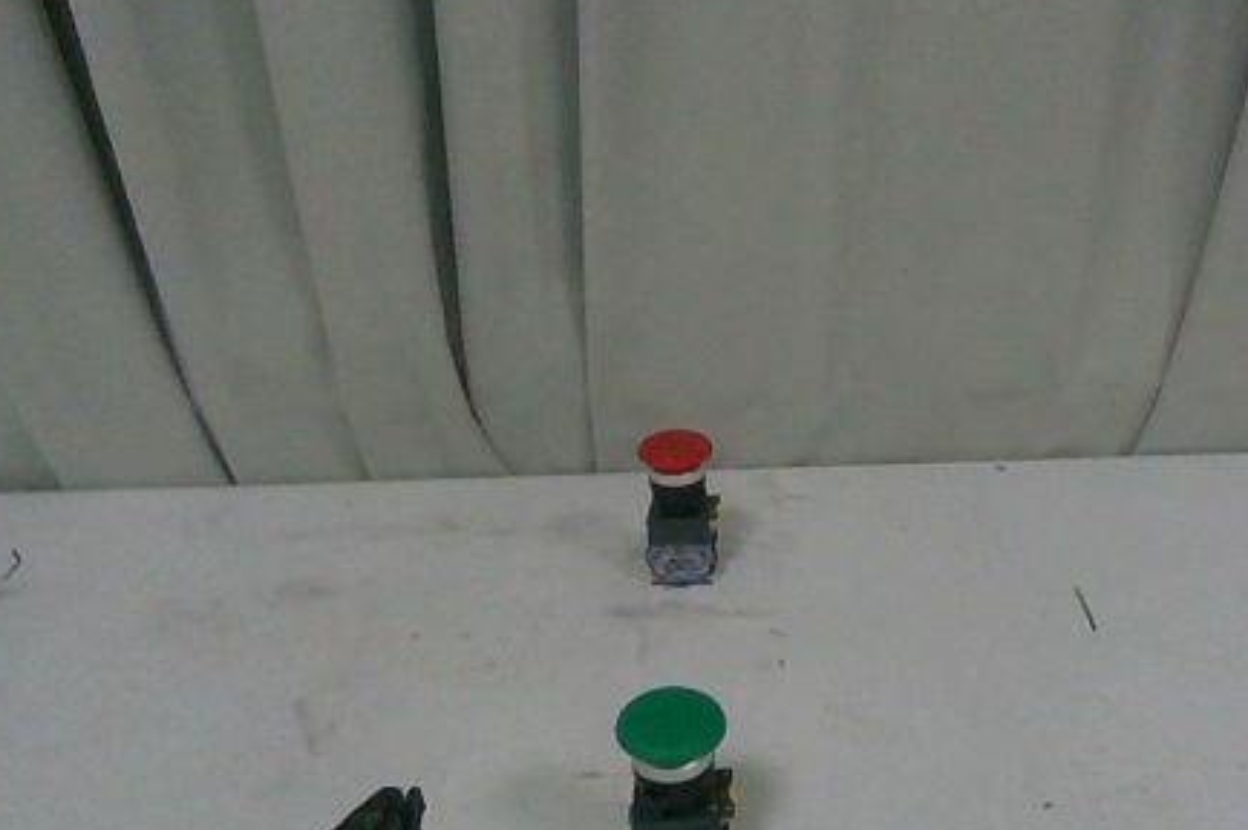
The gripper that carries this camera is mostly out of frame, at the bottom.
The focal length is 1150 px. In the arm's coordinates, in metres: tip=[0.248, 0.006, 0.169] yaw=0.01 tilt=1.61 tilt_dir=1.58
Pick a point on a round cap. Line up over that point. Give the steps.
Round cap: at (672, 730)
Going straight down, the gripper lands: below the picture
Gap right in the picture ≈ -0.041 m
Gap up in the picture ≈ 0.238 m
Picture right, in the arm's axes = (cos(yaw), sin(yaw)) = (cos(0.01), sin(0.01)) = (1.000, 0.010)
Picture up, in the arm's axes = (-sin(yaw), cos(yaw)) = (-0.010, 1.000)
Move = gap right · picture right + gap up · picture up = -0.041 · (1.000, 0.010) + 0.238 · (-0.010, 1.000) = (-0.043, 0.238) m
Goal = tip + move = (0.248, 0.006) + (-0.043, 0.238) = (0.205, 0.244) m
Distance to move = √((-0.043)² + 0.238²) = 0.242 m
Lined up before moving (within 0.02 m)? 0.242 ≥ 0.02, so no
